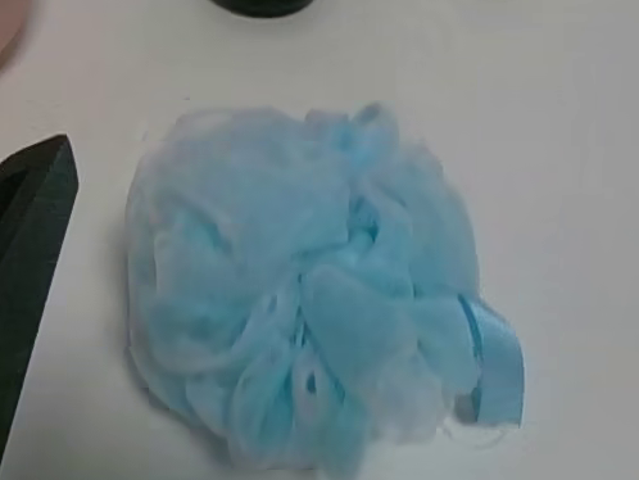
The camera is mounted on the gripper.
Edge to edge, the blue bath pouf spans 12.1cm.
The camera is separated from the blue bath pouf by 25.8cm.
